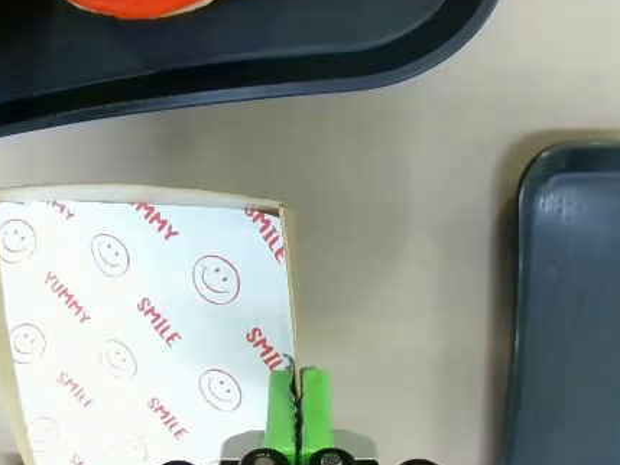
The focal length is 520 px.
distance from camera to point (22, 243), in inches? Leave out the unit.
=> 6.9
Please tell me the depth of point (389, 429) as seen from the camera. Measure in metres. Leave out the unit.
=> 0.332
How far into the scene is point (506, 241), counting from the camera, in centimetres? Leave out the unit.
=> 29.6
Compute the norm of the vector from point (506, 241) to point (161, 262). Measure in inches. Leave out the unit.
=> 8.3
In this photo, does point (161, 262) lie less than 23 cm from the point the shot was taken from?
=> Yes
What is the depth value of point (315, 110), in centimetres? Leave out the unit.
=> 28.7
